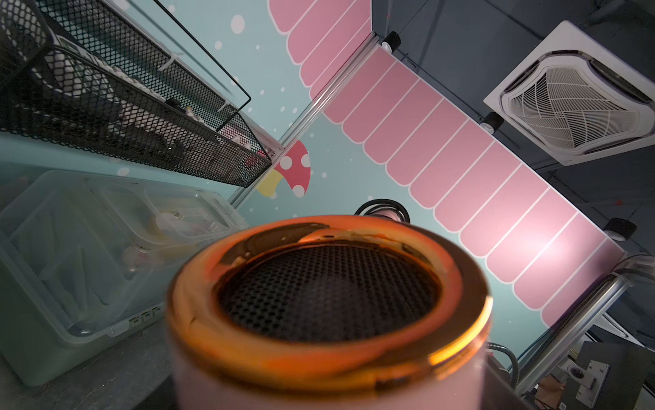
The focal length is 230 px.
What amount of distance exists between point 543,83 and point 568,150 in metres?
0.632

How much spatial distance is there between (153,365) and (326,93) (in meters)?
0.827

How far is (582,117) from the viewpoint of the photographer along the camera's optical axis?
1.681m

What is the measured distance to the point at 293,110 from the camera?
0.778 m

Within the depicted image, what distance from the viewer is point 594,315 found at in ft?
2.089

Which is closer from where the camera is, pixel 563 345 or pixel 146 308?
pixel 146 308

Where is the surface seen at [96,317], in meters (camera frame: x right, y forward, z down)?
(-0.312, 0.304, 0.148)

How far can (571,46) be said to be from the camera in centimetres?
151.6

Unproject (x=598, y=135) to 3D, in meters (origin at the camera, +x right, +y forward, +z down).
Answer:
(1.972, 1.677, -0.437)

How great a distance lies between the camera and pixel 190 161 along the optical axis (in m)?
0.340

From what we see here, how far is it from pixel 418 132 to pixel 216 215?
2.203 feet

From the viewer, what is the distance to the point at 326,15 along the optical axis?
0.608 m

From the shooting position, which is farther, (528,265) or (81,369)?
(528,265)

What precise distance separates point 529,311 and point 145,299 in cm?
96.4

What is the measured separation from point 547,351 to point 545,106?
197.4 cm

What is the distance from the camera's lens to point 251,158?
1.413ft

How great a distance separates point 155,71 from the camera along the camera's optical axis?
0.353 meters

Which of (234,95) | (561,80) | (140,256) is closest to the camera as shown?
(140,256)

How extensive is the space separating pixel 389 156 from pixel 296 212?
377mm

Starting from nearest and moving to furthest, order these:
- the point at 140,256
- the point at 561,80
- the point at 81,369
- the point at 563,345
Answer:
1. the point at 140,256
2. the point at 81,369
3. the point at 563,345
4. the point at 561,80

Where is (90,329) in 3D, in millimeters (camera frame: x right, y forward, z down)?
(-315, 299, 160)

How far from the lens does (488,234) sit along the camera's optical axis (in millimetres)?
720

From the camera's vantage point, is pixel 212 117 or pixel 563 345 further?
pixel 563 345
